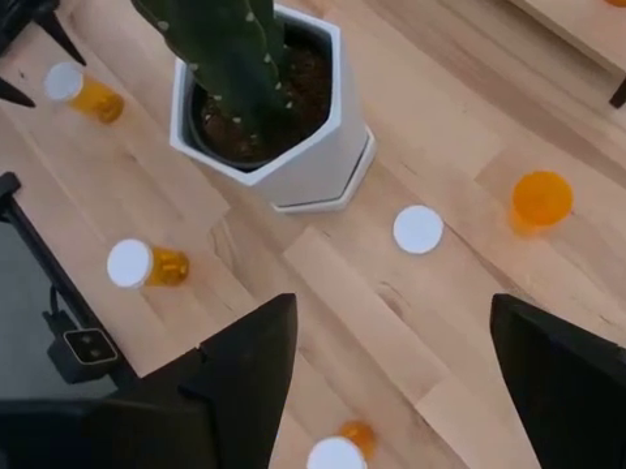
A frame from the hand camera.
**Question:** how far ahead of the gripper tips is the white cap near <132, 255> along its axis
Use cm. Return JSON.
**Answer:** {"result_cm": 25.9}

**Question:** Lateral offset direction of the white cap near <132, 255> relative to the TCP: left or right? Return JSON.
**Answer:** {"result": "left"}

